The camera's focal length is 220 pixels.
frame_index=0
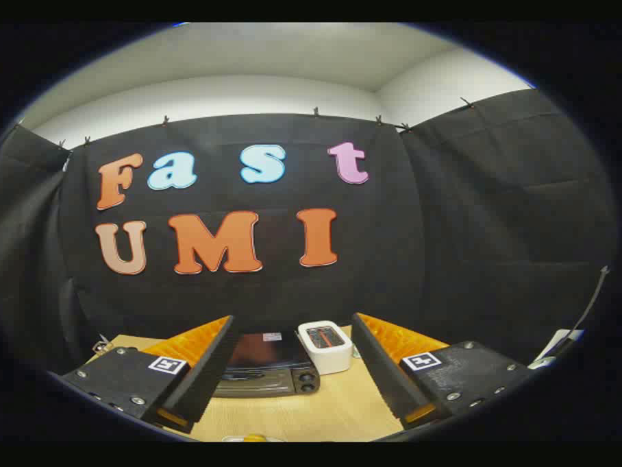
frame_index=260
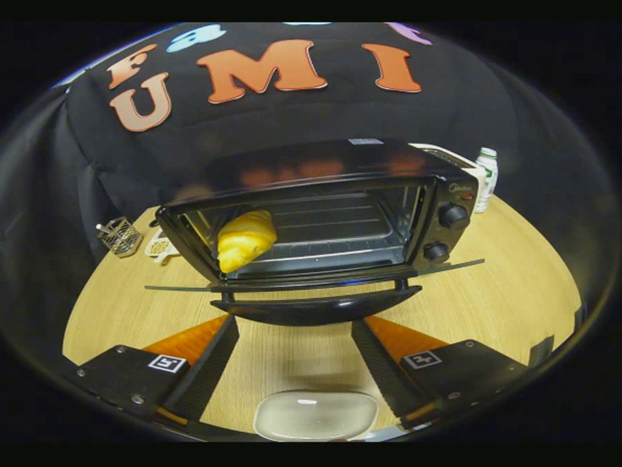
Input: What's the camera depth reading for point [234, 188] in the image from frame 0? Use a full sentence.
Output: Seen from the camera, point [234, 188] in the image from frame 0 lies at a depth of 848 millimetres.
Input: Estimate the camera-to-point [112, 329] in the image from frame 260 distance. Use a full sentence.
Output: Relative to the camera, point [112, 329] in the image from frame 260 sits at a depth of 266 millimetres.
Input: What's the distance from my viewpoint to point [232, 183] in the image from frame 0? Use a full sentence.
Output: The camera is separated from point [232, 183] in the image from frame 0 by 847 millimetres.
